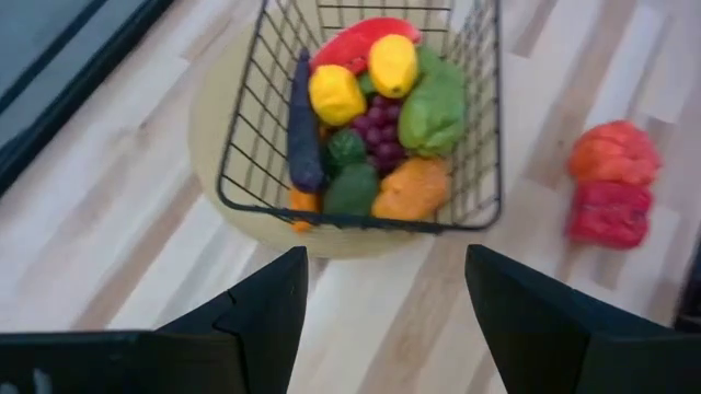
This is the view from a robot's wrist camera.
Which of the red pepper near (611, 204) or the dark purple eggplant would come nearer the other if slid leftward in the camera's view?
the red pepper
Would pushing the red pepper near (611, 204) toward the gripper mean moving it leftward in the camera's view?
yes
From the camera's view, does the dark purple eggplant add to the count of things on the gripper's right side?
no
